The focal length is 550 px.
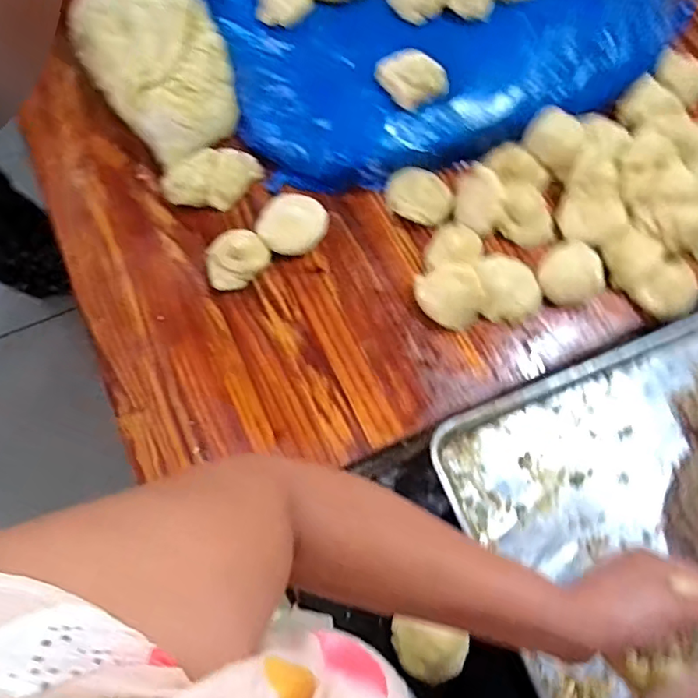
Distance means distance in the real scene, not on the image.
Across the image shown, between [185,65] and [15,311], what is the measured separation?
1002 mm

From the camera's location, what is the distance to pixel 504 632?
34.7 centimetres

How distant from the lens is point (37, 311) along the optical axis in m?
1.49

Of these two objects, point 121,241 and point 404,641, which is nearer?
point 404,641

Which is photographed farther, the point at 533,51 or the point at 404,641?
the point at 533,51

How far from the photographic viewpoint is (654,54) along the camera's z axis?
0.78 meters

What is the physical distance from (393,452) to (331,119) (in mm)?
435

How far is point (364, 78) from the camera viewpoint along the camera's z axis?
2.365 ft

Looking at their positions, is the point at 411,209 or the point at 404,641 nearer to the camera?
the point at 404,641

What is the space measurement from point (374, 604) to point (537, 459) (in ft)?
1.24

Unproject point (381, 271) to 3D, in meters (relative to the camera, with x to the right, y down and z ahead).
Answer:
(0.042, -0.100, 0.718)

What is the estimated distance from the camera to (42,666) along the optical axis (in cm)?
13.2

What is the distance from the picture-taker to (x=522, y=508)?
2.062ft

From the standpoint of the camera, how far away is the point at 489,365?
672 mm

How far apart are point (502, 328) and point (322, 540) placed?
17.88 inches

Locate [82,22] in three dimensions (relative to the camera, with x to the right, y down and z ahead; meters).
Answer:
(-0.384, -0.471, 0.799)

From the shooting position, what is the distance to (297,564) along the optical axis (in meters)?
0.32

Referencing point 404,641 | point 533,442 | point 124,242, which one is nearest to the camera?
point 404,641

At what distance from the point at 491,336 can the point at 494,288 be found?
61mm

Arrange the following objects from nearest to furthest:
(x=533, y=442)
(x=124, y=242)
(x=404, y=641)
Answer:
(x=404, y=641), (x=533, y=442), (x=124, y=242)

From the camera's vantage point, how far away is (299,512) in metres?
0.31

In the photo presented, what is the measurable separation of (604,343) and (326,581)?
0.51 meters

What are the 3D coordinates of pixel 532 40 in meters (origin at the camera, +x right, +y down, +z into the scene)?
(0.249, -0.419, 0.753)
